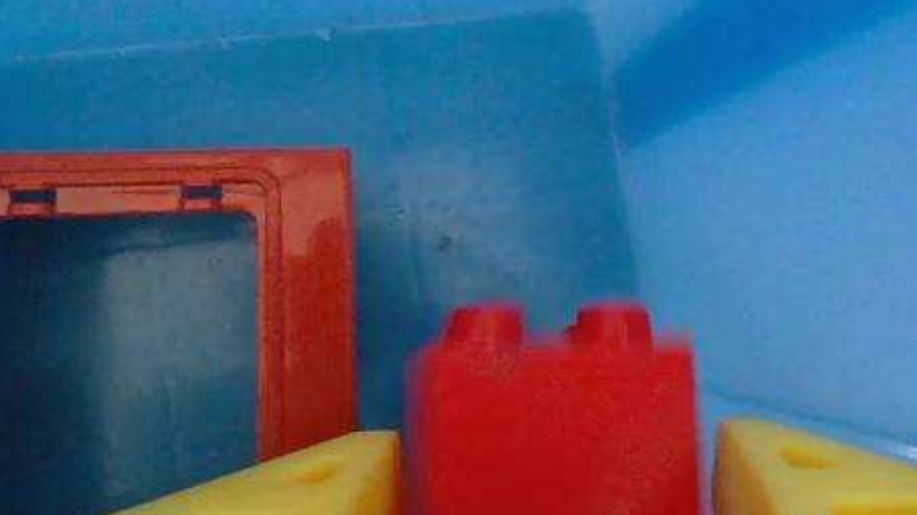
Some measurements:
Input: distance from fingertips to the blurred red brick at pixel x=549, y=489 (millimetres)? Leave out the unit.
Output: 13
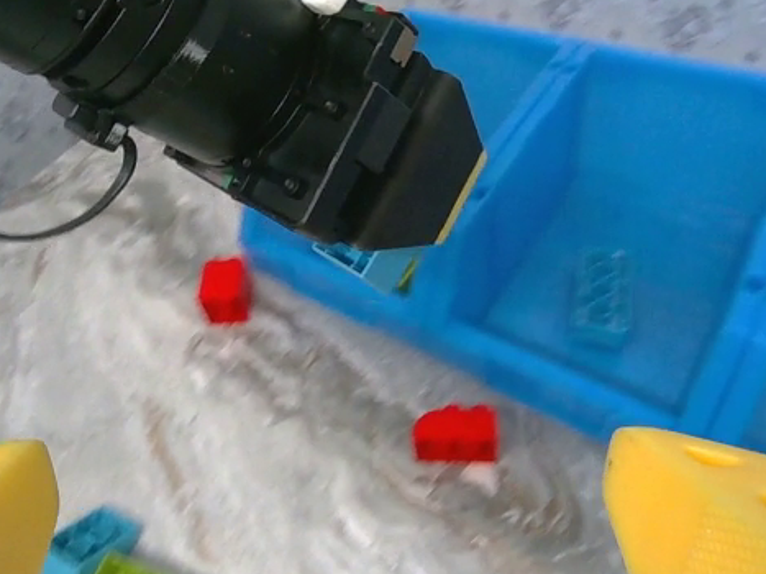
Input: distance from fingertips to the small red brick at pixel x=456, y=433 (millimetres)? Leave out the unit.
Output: 287
